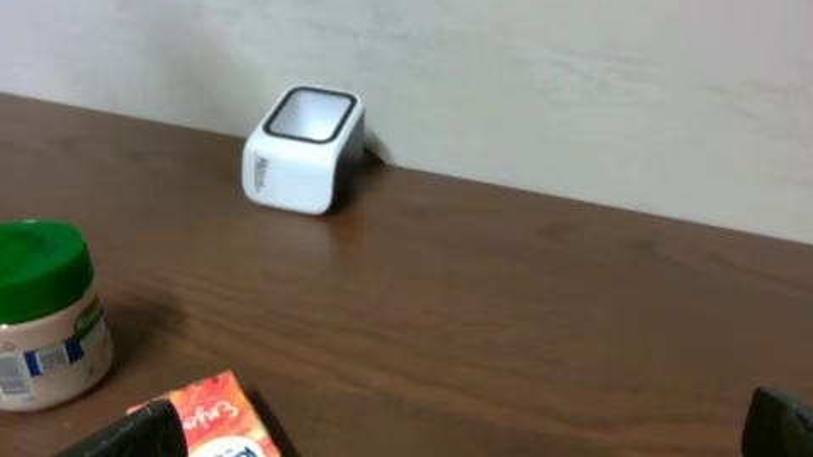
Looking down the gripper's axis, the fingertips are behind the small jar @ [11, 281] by 14.8 cm.
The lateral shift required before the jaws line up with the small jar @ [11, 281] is 20.6 cm to the left.
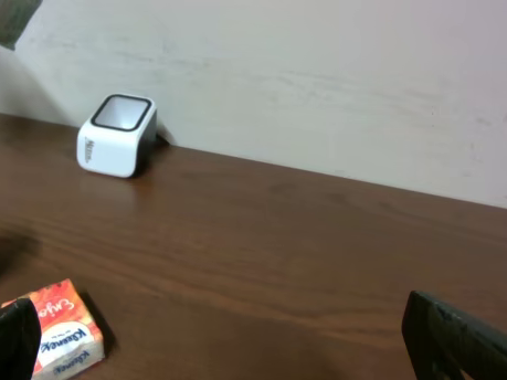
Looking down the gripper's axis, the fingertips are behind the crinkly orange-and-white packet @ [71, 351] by 9.9 cm.
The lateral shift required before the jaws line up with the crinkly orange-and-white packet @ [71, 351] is 9.7 cm to the left.
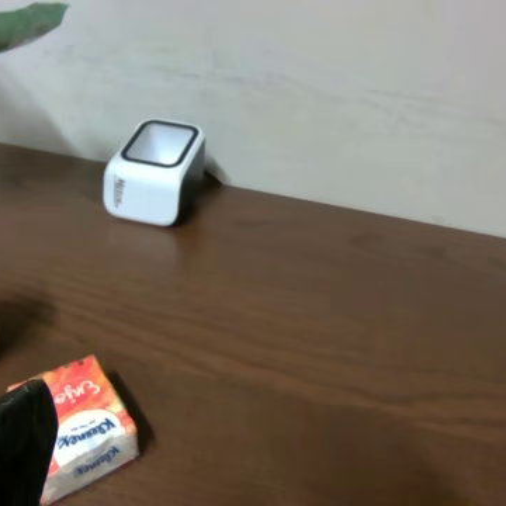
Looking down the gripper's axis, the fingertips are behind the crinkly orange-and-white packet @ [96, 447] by 9.9 cm.
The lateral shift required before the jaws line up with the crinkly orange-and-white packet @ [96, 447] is 9.7 cm to the left.
